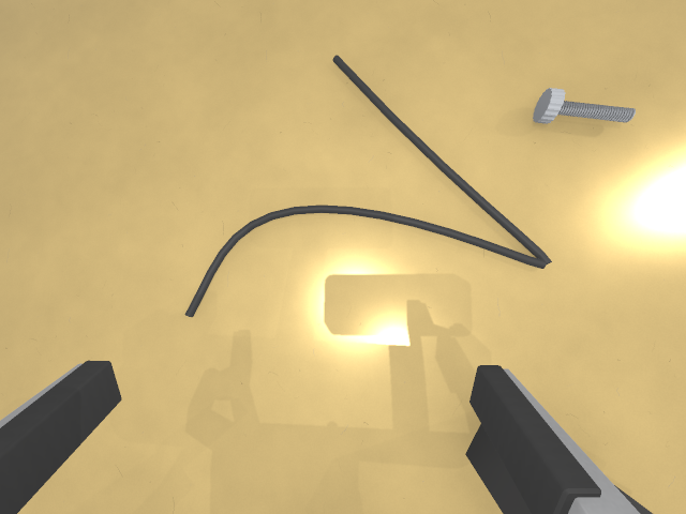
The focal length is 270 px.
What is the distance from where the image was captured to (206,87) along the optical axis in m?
0.21

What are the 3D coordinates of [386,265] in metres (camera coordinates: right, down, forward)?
(0.028, 0.005, 0.173)

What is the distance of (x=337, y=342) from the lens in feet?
0.55

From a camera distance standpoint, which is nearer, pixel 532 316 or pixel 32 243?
pixel 532 316

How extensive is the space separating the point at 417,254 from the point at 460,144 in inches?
3.19

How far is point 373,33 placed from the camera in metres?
0.20

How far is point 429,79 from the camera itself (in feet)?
0.63

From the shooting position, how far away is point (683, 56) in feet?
0.58

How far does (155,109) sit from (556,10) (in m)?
0.30

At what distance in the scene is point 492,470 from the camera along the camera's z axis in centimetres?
12.6

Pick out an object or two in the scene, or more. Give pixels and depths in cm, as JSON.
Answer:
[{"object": "bolt", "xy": [558, 106], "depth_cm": 16.2}]

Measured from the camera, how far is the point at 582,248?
0.16 meters

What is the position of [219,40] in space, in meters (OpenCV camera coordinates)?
(-0.098, -0.171, 0.214)

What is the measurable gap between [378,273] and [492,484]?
0.374 ft

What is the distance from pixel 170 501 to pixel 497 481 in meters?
0.18

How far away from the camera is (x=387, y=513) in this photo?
151 millimetres

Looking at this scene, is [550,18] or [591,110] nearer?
[591,110]
